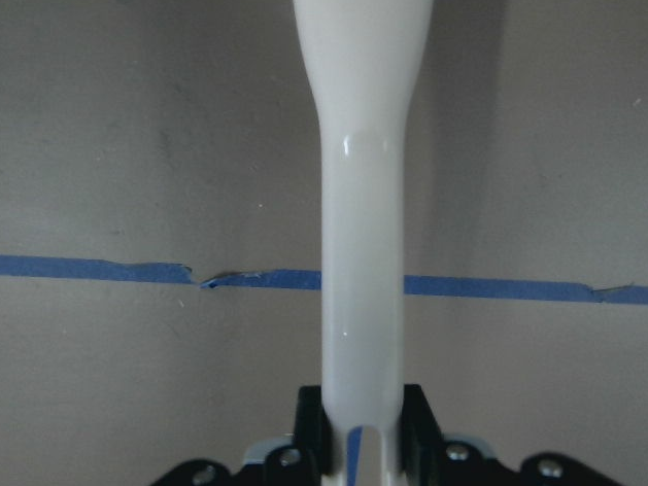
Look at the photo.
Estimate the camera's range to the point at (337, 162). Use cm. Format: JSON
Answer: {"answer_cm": 13.3}
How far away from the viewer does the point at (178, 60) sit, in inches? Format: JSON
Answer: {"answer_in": 7.4}
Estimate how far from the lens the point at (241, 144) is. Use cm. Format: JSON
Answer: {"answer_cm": 20.1}
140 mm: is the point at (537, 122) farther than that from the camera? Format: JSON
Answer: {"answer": true}
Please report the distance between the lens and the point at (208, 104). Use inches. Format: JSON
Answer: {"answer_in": 7.7}
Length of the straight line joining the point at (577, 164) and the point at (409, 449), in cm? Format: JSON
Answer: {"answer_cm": 14.5}
